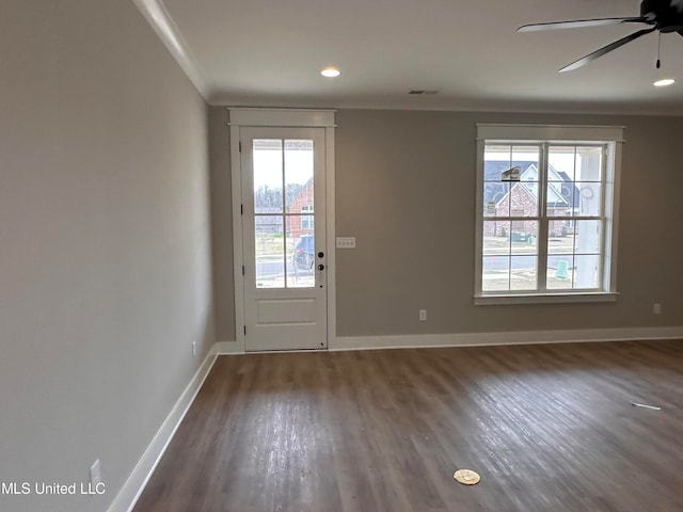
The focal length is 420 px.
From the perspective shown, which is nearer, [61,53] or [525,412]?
[61,53]

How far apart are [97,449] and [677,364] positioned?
486cm

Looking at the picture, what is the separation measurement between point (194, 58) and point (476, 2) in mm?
1989

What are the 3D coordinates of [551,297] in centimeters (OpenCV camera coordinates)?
(238, 47, 479)

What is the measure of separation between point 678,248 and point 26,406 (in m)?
6.07

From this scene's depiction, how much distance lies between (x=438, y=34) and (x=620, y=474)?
280cm

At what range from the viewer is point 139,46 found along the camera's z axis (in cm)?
222

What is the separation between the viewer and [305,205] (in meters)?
4.41

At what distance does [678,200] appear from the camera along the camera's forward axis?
4.83 metres

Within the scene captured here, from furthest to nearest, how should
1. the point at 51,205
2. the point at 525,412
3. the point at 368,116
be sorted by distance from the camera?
the point at 368,116
the point at 525,412
the point at 51,205

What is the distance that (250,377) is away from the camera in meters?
3.78

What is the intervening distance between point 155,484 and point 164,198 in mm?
1630

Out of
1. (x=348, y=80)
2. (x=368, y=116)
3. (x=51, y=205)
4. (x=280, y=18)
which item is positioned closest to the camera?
(x=51, y=205)

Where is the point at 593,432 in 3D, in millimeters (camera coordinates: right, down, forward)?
(1656, 1159, 2764)

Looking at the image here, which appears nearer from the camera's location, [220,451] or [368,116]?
[220,451]

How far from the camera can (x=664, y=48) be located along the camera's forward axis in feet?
9.81

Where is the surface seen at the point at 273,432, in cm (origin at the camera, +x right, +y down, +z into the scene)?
(-45, 116, 278)

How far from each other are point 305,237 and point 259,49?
196 centimetres

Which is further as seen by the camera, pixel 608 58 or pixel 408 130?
pixel 408 130

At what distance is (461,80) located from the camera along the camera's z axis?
3688mm

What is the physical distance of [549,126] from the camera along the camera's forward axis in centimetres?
461

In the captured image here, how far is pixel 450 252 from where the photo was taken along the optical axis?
463cm

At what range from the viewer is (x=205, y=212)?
397 centimetres
